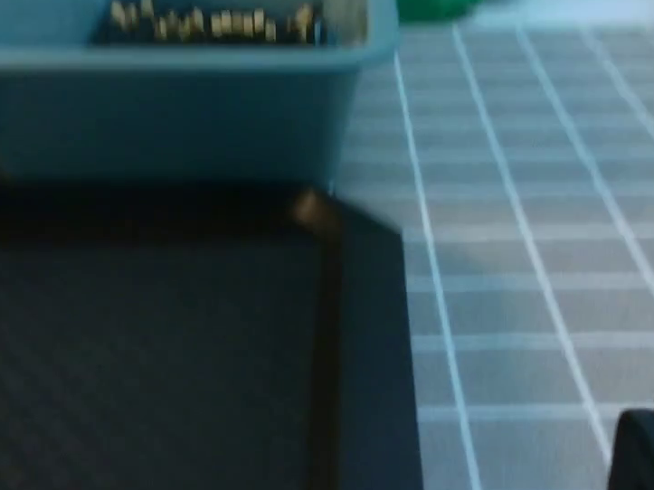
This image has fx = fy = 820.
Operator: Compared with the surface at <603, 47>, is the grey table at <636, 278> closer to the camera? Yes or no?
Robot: yes
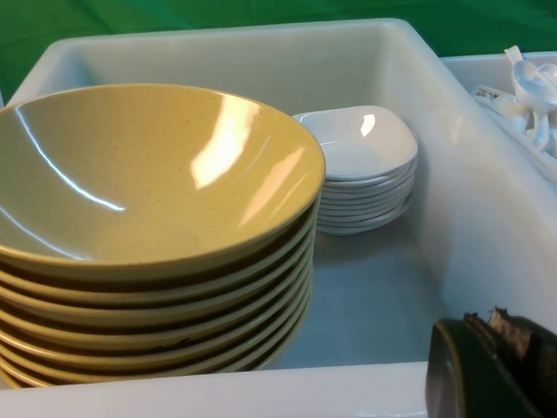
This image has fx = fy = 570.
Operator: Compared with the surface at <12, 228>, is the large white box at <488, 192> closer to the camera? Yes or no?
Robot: no
